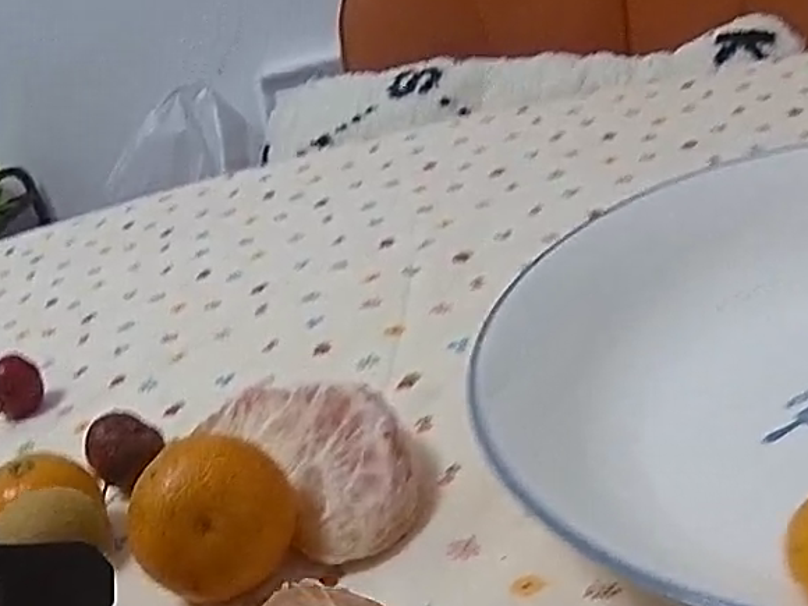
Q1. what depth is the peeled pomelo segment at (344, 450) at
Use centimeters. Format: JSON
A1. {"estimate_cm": 27.7}

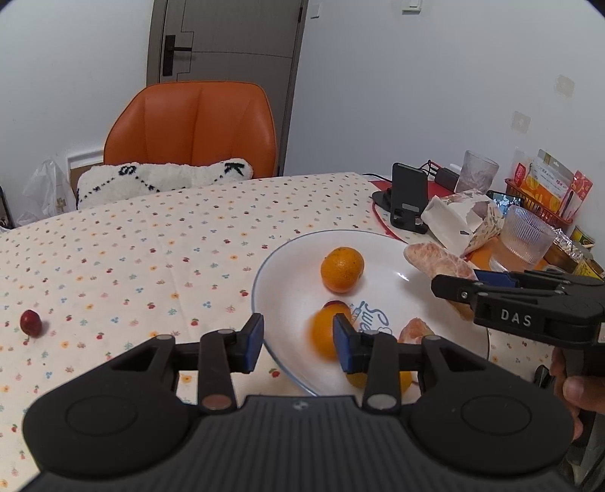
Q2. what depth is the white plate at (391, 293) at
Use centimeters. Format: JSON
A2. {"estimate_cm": 27.3}

